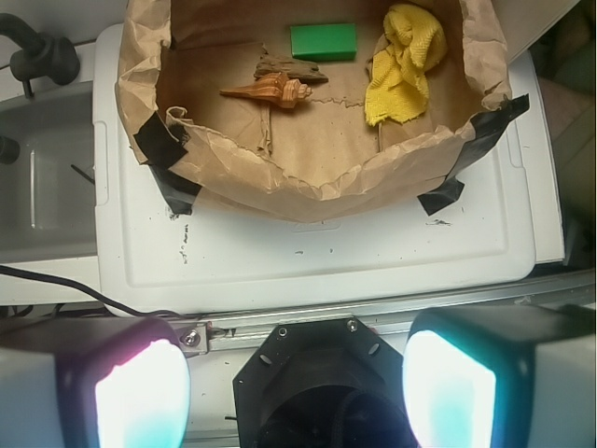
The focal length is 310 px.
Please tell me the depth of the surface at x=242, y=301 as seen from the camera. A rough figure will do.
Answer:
28cm
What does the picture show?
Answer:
A view from above of an open brown paper bag or bin on a white surface, holding a few small objects, with a gripper's glowing fingers at the bottom edge.
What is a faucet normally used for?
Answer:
It is used to control the flow of water into a sink.
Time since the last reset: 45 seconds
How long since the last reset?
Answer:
45 seconds
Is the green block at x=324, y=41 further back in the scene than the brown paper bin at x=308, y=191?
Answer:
yes
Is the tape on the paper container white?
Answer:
No, the tape is black.
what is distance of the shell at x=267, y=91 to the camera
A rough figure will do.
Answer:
26cm
